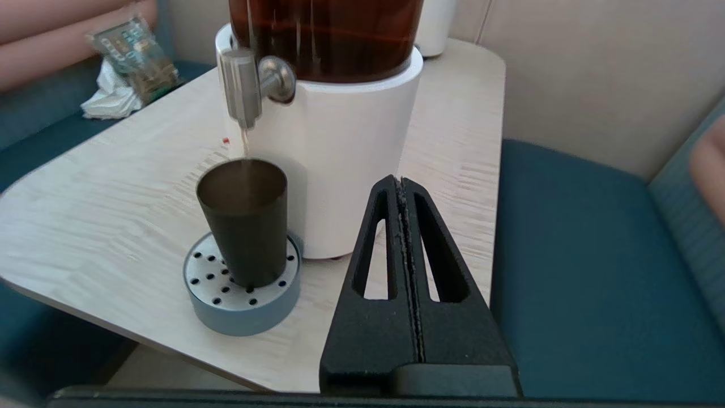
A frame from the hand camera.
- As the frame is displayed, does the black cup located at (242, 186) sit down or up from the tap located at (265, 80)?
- Down
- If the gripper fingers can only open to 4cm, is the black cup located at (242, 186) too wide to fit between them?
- Yes
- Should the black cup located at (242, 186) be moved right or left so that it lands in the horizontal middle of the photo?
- Right
